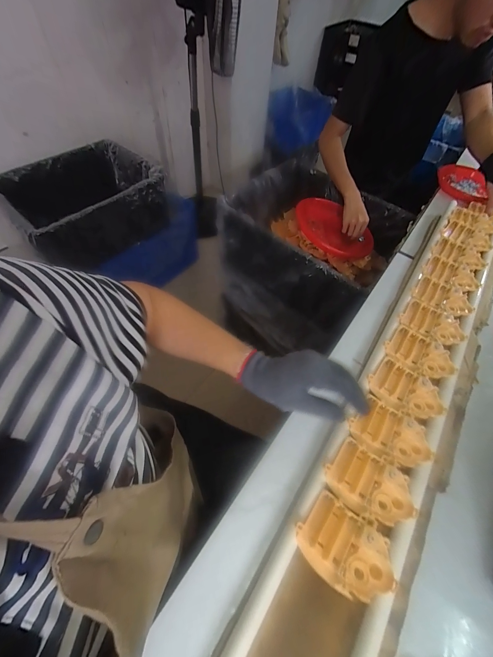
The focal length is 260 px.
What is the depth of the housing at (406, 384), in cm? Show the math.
Edges: (369, 375), (441, 413)
True span ~ 11.7 cm
Span in the image = sqrt((441 - 369)**2 + (413 - 375)**2) = 81 px
Distance = focal length * true span / span in the image = 260 * 11.7 / 81 = 37.6 cm
